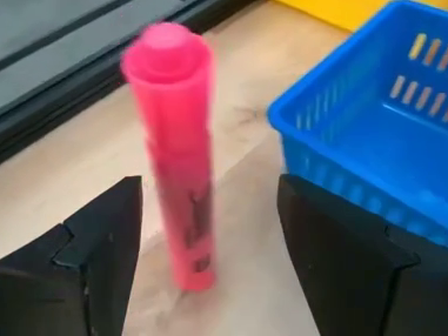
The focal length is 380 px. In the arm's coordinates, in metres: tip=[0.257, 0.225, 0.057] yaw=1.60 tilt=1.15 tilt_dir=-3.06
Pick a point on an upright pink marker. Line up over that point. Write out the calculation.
Upright pink marker: at (179, 149)
Spot straight below the gripper: (213, 194)
Gap right in the picture ≈ -0.007 m
Gap up in the picture ≈ -0.005 m, ignoring height (the point only appears above the landing spot because of the viewpoint)
Picture right, in the arm's axes = (cos(yaw), sin(yaw)) = (cos(1.60), sin(1.60)) = (-0.029, 1.000)
Picture up, in the arm's axes = (-sin(yaw), cos(yaw)) = (-1.000, -0.029)
Move = gap right · picture right + gap up · picture up = -0.007 · (-0.029, 1.000) + (-0.005) · (-1.000, -0.029) = (0.005, -0.007) m
Target = tip + move = (0.257, 0.225) + (0.005, -0.007) = (0.262, 0.218) m
Distance to move = √(0.005² + (-0.007)²) = 0.009 m
Lined up to begin with (within 0.02 m)? 0.009 < 0.02, so yes
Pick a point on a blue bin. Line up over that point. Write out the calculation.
Blue bin: at (435, 136)
Spot straight below the gripper: (213, 194)
Gap right in the picture ≈ 0.117 m
Gap up in the picture ≈ 0.073 m
Picture right, in the arm's axes = (cos(yaw), sin(yaw)) = (cos(1.60), sin(1.60)) = (-0.029, 1.000)
Picture up, in the arm's axes = (-sin(yaw), cos(yaw)) = (-1.000, -0.029)
Move = gap right · picture right + gap up · picture up = 0.117 · (-0.029, 1.000) + 0.073 · (-1.000, -0.029) = (-0.076, 0.115) m
Target = tip + move = (0.257, 0.225) + (-0.076, 0.115) = (0.181, 0.340) m
Distance to move = √((-0.076)² + 0.115²) = 0.138 m
Lined up to begin with (within 0.02 m)? 0.138 ≥ 0.02, so no
